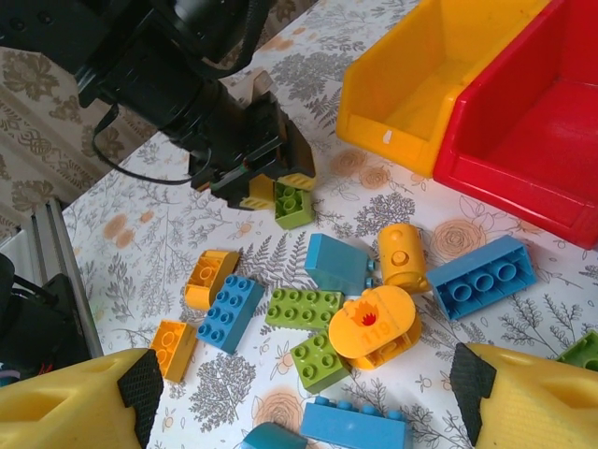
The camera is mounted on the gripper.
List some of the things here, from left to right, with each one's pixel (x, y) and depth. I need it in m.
orange toy block: [174, 342]; 0.319 m
orange toy block: [208, 276]; 0.346 m
blue toy brick: [225, 323]; 0.307 m
blue toy brick: [334, 265]; 0.281 m
blue toy brick: [341, 424]; 0.220 m
orange toy block: [371, 330]; 0.245 m
yellow plastic bin: [398, 98]; 0.400 m
orange toy block: [403, 262]; 0.265 m
blue toy brick: [475, 281]; 0.243 m
red plastic bin: [521, 139]; 0.319 m

